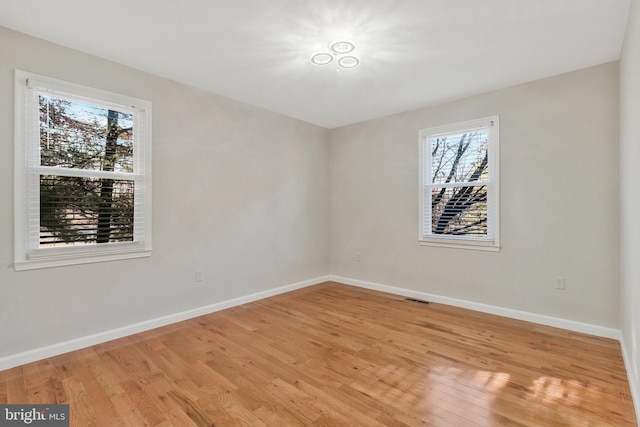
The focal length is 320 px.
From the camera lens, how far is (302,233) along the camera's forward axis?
4863mm

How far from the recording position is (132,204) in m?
3.07

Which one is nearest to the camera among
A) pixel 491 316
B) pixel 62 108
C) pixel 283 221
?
pixel 62 108

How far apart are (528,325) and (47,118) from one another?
4.80 metres

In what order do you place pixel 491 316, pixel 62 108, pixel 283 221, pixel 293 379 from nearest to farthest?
1. pixel 293 379
2. pixel 62 108
3. pixel 491 316
4. pixel 283 221

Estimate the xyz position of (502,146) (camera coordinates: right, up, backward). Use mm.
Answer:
(2021, 742, -3508)

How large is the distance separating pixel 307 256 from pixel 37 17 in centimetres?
385

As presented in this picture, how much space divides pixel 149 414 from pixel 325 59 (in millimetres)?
2913

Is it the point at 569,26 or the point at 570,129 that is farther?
the point at 570,129

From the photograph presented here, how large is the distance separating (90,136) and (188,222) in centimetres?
118

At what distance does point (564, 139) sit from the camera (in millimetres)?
3127

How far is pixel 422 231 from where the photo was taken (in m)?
4.18

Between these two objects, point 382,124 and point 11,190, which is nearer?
point 11,190

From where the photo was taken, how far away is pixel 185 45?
8.53 ft

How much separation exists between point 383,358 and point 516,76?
3009mm

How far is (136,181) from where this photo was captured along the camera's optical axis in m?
3.09

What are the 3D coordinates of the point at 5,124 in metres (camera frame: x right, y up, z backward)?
(-2.36, 0.67, -2.38)

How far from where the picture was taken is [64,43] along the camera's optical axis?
260 cm

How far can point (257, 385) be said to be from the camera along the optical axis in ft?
7.12

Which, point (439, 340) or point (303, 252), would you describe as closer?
point (439, 340)

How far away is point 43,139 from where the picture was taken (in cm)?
256

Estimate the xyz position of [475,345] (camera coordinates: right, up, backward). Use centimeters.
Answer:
(136, -116, -278)

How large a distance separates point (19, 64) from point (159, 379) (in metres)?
2.62
